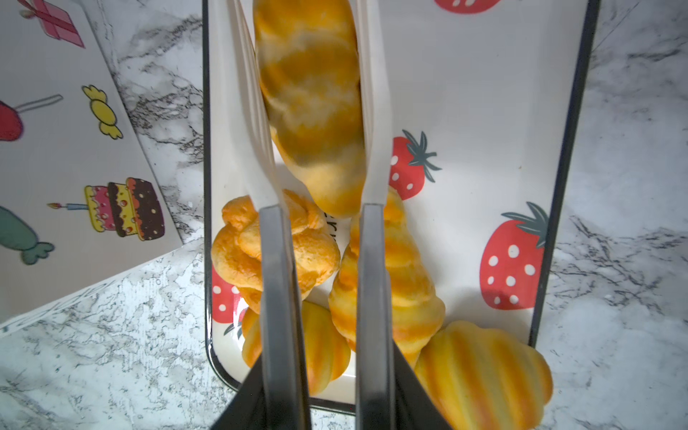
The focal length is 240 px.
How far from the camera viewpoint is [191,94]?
206 millimetres

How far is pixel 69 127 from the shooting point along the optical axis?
0.162 meters

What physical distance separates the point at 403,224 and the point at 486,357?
0.318 ft

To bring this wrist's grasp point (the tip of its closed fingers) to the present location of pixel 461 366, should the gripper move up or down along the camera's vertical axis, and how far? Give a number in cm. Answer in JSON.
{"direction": "down", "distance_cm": 4.9}

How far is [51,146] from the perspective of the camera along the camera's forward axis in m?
0.149

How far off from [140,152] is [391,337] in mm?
250

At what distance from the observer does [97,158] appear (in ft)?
0.571

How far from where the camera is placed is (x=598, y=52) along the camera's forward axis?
6.56 inches

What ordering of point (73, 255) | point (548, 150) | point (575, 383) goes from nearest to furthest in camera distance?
point (73, 255), point (548, 150), point (575, 383)

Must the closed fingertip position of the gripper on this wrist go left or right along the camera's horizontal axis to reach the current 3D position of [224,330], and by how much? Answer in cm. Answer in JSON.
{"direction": "left", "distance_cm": 9.8}

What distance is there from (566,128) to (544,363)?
15.1 cm

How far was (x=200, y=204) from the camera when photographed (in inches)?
8.60

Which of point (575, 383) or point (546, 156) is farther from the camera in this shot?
point (575, 383)

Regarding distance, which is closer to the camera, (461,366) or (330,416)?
(461,366)

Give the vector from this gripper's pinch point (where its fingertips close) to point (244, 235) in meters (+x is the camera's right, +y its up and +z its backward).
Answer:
(-0.058, 0.033, -0.065)

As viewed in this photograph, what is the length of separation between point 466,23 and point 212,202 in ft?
0.755

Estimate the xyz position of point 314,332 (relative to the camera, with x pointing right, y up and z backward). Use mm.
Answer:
(-15, -90, -183)

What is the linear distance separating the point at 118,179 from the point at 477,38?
11.17 inches

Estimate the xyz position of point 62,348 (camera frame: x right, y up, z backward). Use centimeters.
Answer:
(-29.2, -14.4, -25.9)

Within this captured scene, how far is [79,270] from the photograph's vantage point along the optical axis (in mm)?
147

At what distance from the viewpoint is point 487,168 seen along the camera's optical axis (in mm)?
181

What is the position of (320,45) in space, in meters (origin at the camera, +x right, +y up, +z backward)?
(-0.005, 0.060, -0.096)

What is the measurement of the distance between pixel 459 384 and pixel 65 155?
0.953 ft

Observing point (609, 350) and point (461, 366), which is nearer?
point (461, 366)

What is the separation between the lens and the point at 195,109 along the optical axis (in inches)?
8.17

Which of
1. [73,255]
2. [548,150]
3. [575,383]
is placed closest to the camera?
[73,255]

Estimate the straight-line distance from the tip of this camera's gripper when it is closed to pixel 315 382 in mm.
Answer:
110
